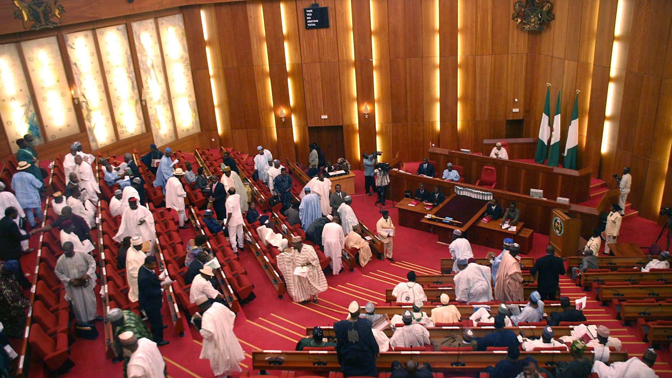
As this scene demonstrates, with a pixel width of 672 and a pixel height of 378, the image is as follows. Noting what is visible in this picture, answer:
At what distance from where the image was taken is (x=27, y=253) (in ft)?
27.1

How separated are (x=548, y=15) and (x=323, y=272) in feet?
31.9

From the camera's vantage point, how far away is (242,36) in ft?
51.9

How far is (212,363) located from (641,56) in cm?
1065

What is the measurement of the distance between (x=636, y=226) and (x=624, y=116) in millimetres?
2485

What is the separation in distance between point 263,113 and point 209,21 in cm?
307

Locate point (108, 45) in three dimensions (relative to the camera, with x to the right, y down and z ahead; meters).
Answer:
(-5.77, -3.64, 13.65)

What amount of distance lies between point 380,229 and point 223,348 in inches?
200

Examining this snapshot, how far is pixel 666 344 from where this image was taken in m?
6.92

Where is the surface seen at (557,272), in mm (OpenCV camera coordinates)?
(3303, 1252, 8031)

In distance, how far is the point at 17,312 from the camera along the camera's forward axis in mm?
6176

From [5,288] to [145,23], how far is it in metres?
10.1

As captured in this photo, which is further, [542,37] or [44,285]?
[542,37]

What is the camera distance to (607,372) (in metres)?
5.54

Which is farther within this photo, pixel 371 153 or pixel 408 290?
pixel 371 153

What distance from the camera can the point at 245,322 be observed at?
7668mm

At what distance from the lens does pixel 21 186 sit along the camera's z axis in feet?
28.6

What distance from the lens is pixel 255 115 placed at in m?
16.5

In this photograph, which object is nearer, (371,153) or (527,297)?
(527,297)

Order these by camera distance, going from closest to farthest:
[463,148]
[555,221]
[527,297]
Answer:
[527,297]
[555,221]
[463,148]

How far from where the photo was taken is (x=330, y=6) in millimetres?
15500

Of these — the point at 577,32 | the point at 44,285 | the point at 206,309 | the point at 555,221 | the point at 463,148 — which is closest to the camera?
the point at 206,309

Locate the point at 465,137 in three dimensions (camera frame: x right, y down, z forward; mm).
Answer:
(3933, -1569, 16266)
